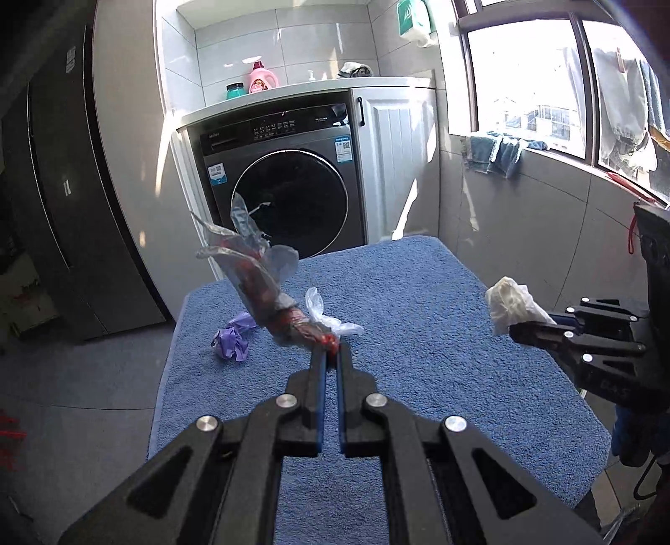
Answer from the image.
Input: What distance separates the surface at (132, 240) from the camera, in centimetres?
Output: about 88.1 centimetres
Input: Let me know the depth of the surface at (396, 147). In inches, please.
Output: about 38.5 inches
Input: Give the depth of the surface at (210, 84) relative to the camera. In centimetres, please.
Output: about 107.7 centimetres
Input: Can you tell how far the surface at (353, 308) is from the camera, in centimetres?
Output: about 42.1 centimetres
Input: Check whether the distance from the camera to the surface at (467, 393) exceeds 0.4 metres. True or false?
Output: false
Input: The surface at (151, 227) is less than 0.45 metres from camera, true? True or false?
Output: false
